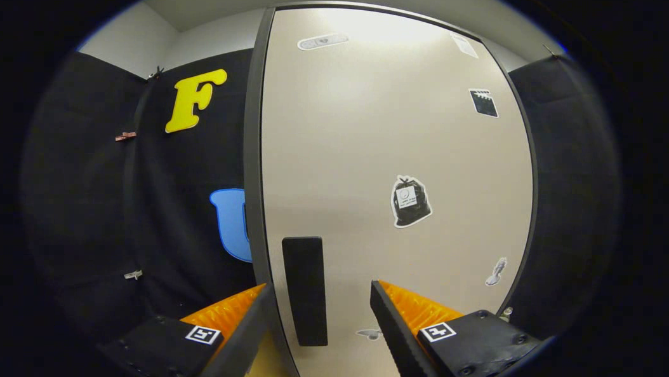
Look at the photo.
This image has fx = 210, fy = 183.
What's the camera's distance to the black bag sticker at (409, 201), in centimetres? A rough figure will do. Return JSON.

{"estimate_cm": 16}

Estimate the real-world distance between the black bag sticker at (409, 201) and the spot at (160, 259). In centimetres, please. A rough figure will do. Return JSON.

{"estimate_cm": 85}

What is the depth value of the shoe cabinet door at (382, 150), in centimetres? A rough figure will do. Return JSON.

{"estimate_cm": 16}

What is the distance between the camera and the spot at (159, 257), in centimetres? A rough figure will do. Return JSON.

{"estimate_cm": 53}

